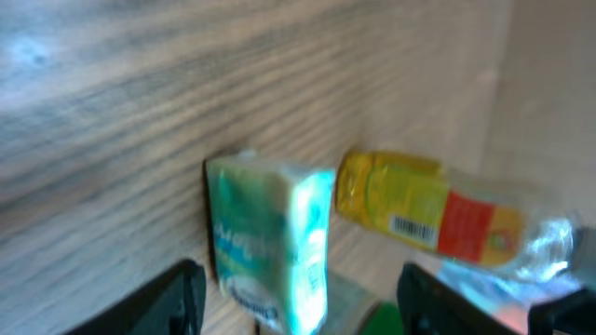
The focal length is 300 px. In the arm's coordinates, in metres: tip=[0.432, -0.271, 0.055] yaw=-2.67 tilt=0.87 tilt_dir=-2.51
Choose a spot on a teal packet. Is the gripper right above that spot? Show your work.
Teal packet: at (270, 195)
Where the gripper would land: (189, 213)
Gap right in the picture ≈ 0.013 m
Gap up in the picture ≈ 0.016 m
Picture right, in the arm's axes = (cos(yaw), sin(yaw)) = (cos(-2.67), sin(-2.67)) = (-0.891, -0.454)
Picture up, in the arm's axes = (-sin(yaw), cos(yaw)) = (0.454, -0.891)
Move = gap right × picture right + gap up × picture up = 0.013 × (-0.891, -0.454) + 0.016 × (0.454, -0.891) = (-0.004, -0.020) m
New position = tip + move = (0.432, -0.271) + (-0.004, -0.020) = (0.428, -0.291) m
Distance to move = √((-0.004)² + (-0.020)²) = 0.02040 m
Lined up (within 0.02 m)? 0.02040 ≥ 0.02, so no
